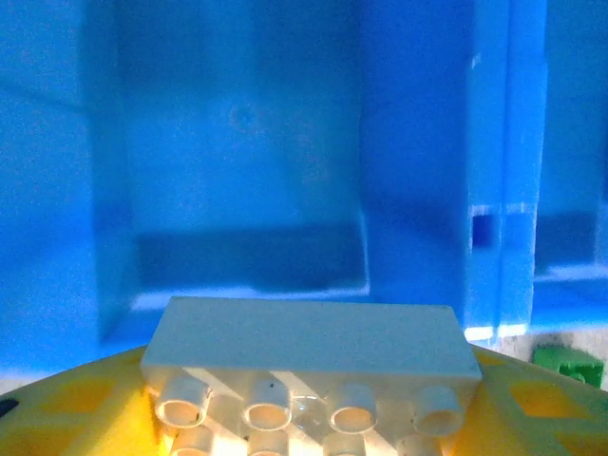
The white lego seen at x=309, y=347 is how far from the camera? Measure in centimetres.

Approximately 6.9 centimetres.

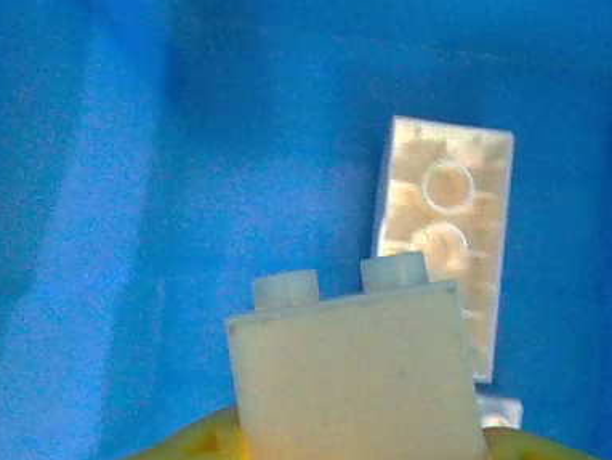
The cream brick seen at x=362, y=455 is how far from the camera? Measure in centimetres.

Approximately 8.1 centimetres.

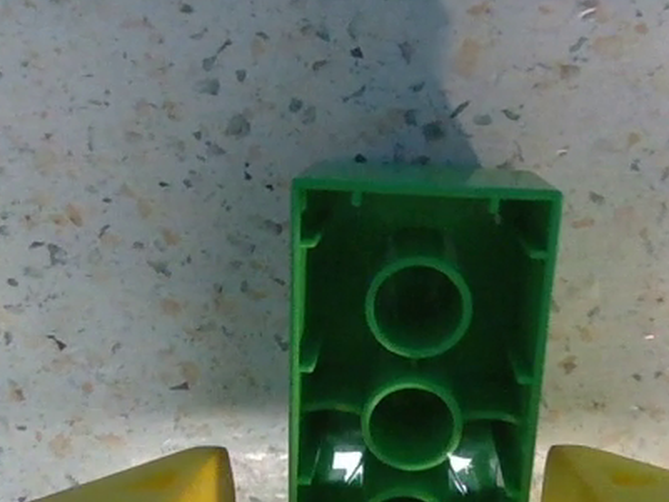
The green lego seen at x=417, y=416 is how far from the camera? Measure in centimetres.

Approximately 8.8 centimetres.

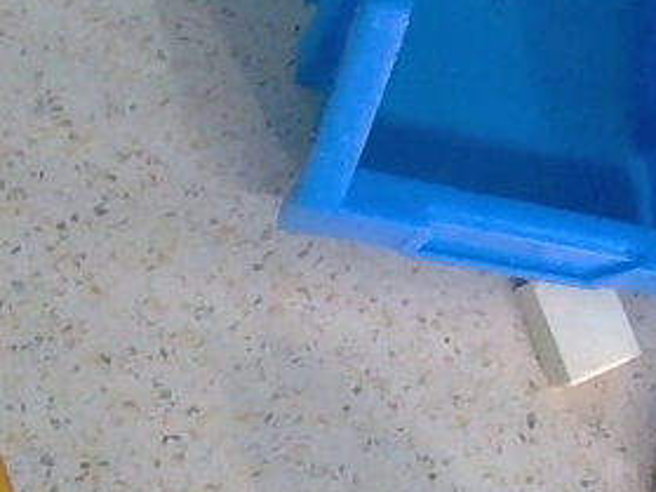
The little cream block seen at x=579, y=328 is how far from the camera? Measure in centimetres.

Approximately 31.9 centimetres.

